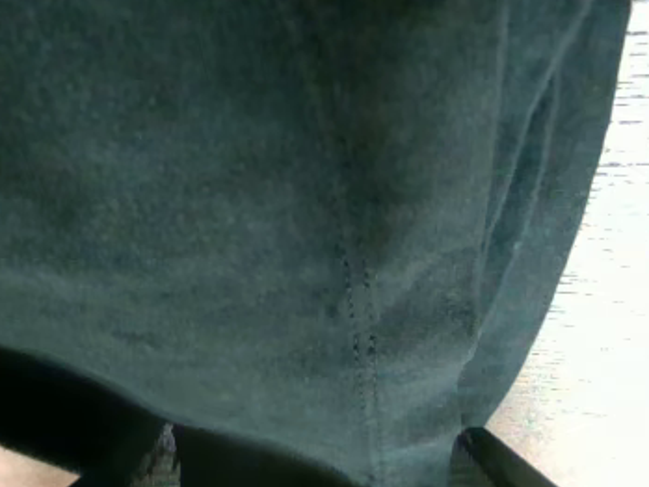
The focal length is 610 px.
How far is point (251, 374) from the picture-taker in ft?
0.432

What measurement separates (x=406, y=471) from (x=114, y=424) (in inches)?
3.15

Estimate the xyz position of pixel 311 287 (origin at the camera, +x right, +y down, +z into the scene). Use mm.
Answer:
(-2, 8, 108)

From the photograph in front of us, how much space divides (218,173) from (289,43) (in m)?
0.026

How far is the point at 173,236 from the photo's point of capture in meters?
0.102

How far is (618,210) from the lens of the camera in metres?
0.110

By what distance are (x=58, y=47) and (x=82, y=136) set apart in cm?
1.5

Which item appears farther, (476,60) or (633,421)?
(633,421)

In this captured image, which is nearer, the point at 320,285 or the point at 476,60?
the point at 476,60

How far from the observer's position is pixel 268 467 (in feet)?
0.540

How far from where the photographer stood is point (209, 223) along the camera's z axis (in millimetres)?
99

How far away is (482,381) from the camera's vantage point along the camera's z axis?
0.143 m

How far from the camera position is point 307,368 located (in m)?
0.126

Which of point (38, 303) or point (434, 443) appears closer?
point (38, 303)

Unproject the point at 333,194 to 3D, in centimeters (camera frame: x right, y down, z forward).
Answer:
(0.1, -0.7, 9.1)

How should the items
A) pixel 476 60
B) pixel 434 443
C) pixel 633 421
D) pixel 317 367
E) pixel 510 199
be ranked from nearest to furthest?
1. pixel 476 60
2. pixel 510 199
3. pixel 317 367
4. pixel 434 443
5. pixel 633 421

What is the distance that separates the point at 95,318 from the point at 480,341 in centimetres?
8.2

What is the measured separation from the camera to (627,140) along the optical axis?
0.320 ft

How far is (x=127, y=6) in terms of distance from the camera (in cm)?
7.2

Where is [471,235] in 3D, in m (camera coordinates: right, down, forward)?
(0.024, -0.001, 0.099)

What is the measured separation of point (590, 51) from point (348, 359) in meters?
0.070

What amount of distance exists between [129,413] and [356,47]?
0.130 m

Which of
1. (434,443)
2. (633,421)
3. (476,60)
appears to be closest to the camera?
(476,60)
